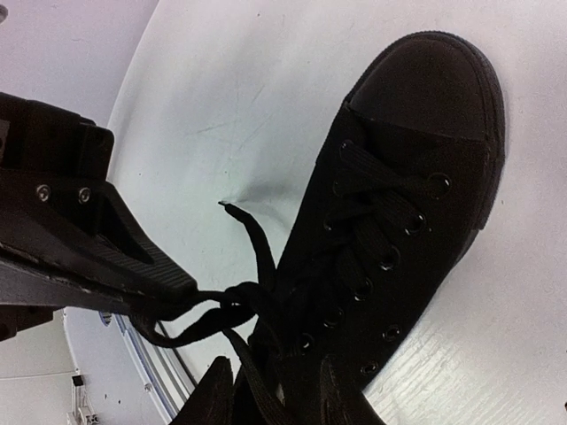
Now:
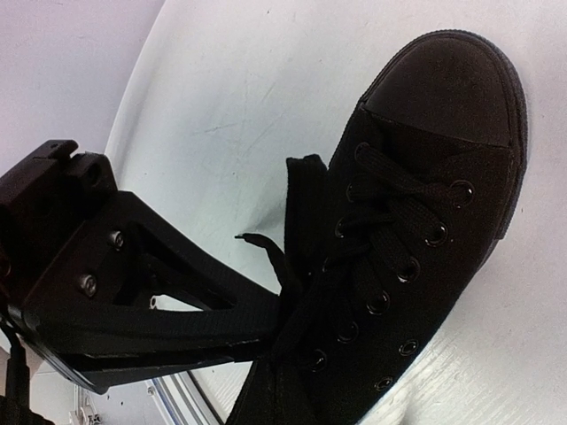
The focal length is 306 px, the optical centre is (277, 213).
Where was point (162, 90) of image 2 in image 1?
[155, 92]
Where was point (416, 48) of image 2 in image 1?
[397, 49]
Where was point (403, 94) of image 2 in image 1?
[384, 93]
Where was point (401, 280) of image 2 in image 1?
[383, 268]
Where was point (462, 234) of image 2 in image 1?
[440, 223]
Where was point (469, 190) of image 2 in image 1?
[447, 182]
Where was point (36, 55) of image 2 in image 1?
[31, 58]
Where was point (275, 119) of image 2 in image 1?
[265, 119]
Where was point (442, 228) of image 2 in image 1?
[421, 218]
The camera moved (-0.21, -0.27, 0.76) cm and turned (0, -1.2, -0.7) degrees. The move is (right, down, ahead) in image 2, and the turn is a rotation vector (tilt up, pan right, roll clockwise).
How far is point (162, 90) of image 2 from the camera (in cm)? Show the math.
Match in image 1: (155, 92)
Lens distortion: too large to triangulate
Depth by eye ≈ 36.4 cm
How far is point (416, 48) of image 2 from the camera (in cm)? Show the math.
Match in image 1: (397, 49)
Lens distortion: too large to triangulate
Depth by eye ≈ 10.8 cm
